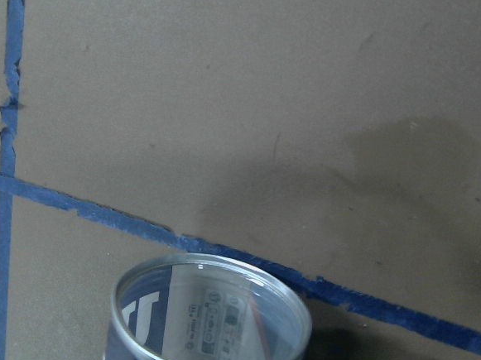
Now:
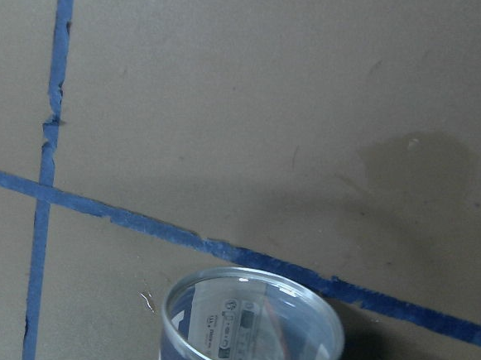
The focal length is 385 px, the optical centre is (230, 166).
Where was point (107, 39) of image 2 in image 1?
[66, 11]
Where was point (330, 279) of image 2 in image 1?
[315, 279]
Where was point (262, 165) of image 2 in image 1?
[240, 153]
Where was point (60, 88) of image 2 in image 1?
[16, 66]
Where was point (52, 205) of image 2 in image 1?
[14, 197]
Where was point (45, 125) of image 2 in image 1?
[2, 108]
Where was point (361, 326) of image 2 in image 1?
[348, 330]
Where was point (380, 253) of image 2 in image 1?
[369, 252]
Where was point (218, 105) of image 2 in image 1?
[191, 86]
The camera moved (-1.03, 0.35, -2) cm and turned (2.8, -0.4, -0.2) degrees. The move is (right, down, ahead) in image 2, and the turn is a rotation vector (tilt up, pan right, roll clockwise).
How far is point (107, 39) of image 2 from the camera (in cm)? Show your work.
Same point in image 1: (66, 11)
Lens distortion: small
Without the rotation = (66, 11) rotated by (-2.8, 0.4, 0.2) degrees = (73, 32)
Parallax in x = 73 - 107 = -34 px
Pixels from centre = 73 - 230 = -157 px
Depth = (focal length * move right - pixels from centre * move ahead) / parallax = (385 * (-1.03) - (-157) * (-2)) / (-34) = (-396.55 - 314) / (-34) = -710.55 / (-34) = 20.9 cm
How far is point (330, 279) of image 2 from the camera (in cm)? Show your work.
Same point in image 1: (315, 279)
Lens distortion: small
Without the rotation = (315, 279) rotated by (-2.8, 0.4, 0.2) degrees = (319, 300)
Parallax in y = 300 - 279 = 21 px
Pixels from centre = 300 - 166 = 134 px
Depth = (focal length * move down - pixels from centre * move ahead) / parallax = (385 * 0.35 - 134 * (-2)) / 21 = (134.75 - (-268)) / 21 = 402.75 / 21 = 19.2 cm
